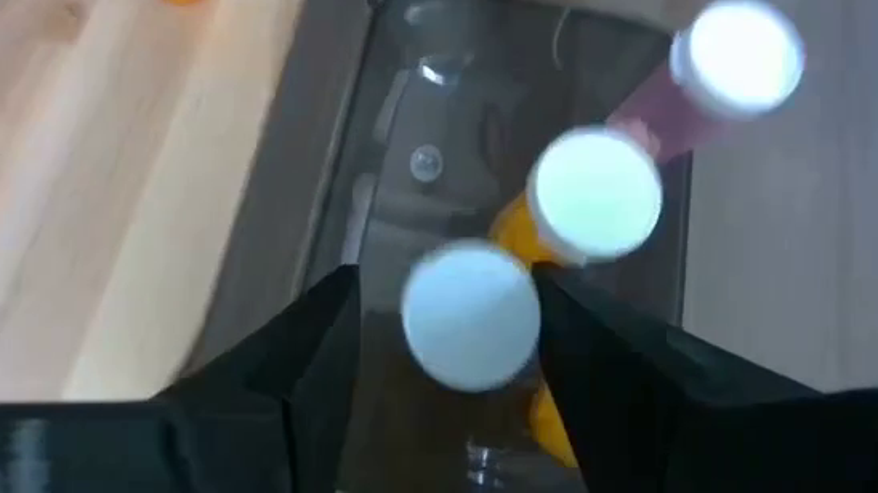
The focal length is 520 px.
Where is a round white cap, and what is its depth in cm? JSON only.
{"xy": [739, 52], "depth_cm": 12.0}
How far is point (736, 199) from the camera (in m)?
0.180
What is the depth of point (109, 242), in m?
0.167
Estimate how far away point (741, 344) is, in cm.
16.6
